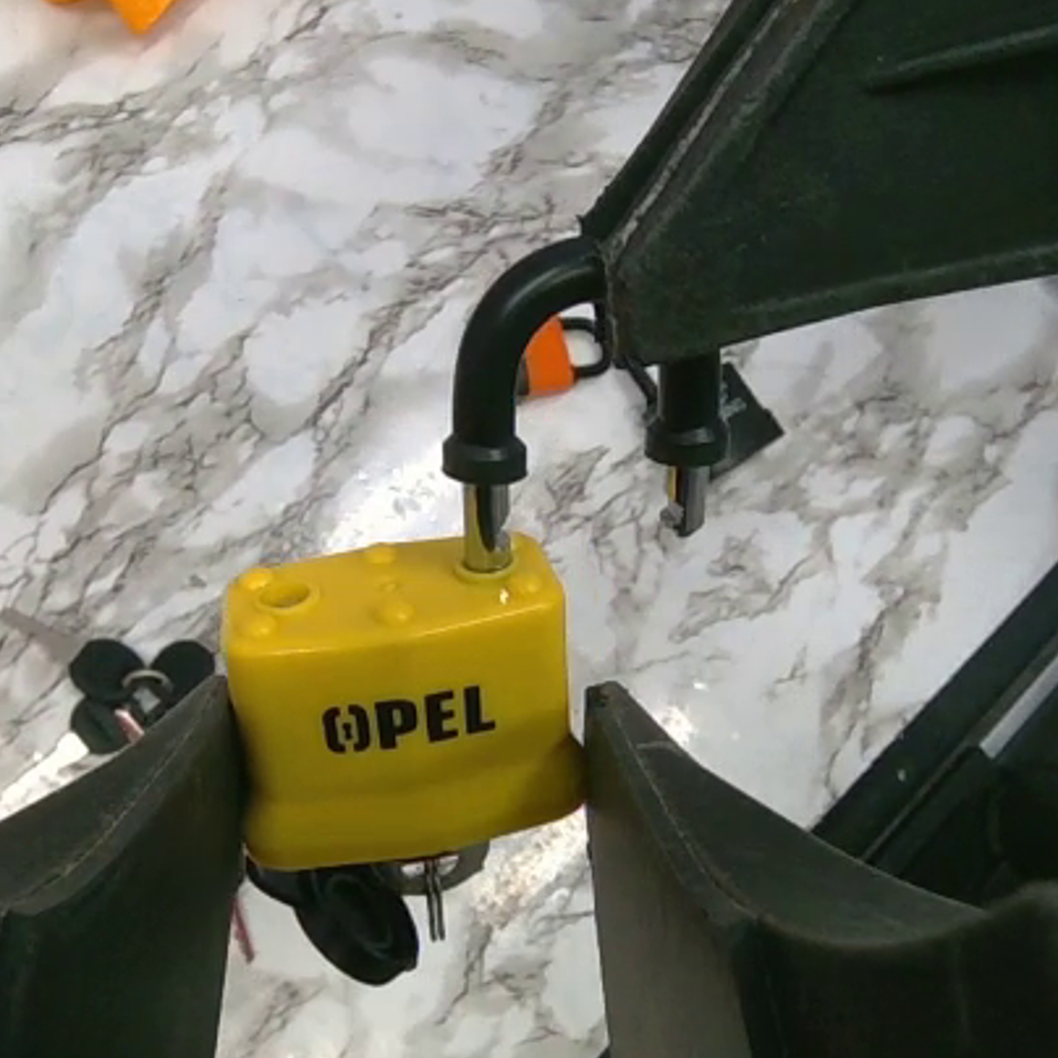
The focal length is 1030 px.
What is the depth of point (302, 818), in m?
0.132
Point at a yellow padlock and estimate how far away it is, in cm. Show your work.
Pixel: (396, 679)
Edges: (239, 719), (567, 682)
Span in pixels = sqrt((567 - 239)**2 + (719 - 682)**2) = 330 px
Physical span ~ 4.3 cm
Depth = focal length * physical span / span in pixels = 1030 * 4.3 / 330 = 13.4 cm
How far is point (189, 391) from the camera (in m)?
0.467
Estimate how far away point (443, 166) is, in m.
0.523
